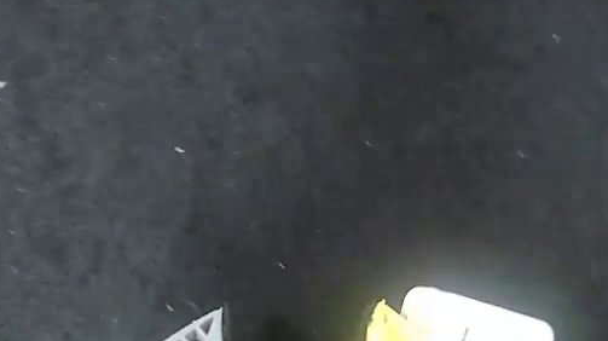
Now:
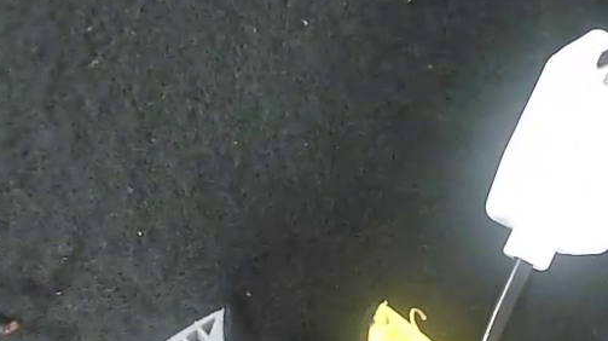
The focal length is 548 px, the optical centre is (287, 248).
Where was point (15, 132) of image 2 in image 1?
out of view
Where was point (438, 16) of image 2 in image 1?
[319, 274]
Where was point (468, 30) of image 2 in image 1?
[353, 285]
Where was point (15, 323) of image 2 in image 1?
out of view
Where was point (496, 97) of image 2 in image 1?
out of view
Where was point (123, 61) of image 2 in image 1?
out of view
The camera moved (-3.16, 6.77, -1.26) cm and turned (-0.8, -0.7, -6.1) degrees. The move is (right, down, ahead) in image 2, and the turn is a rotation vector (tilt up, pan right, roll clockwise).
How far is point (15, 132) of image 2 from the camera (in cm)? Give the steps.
Same point in image 1: out of view, so can't triangulate
Depth ≈ 14.0 cm
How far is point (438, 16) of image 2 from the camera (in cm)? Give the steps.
Same point in image 1: (319, 274)
Lens distortion: small
Corrected for the turn = (319, 274) rotated by (0.8, 0.7, 6.1) degrees = (323, 270)
Disparity in y = 270 - 16 = 254 px
Pixels from centre = 270 - 248 = 22 px
Depth = (focal length × move down - pixels from centre × move ahead) / disparity = (548 × 6.77 - 22 × (-1.26)) / 254 = (3709.96 - (-27.72)) / 254 = 3737.68 / 254 = 14.7 cm
